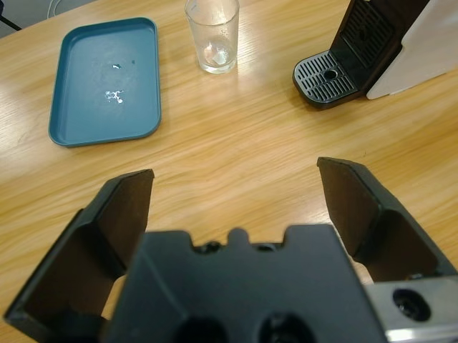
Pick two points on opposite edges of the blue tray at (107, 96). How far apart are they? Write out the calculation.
Real size: about 17.0 cm
Edges: (55, 85), (158, 78)
Size in pixels = sqrt((158 - 55)^2 + (85 - 78)^2) = 103 px
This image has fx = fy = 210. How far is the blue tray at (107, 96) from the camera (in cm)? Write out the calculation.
Depth = focal length * real size / size in pixels = 210 * 17.0 / 103 = 34.7 cm
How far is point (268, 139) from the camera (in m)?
0.317
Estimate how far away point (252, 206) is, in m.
0.290
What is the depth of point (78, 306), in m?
0.067
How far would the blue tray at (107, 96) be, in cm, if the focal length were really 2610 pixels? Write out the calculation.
Depth = focal length * real size / size in pixels = 2610 * 17.0 / 103 = 430.8 cm
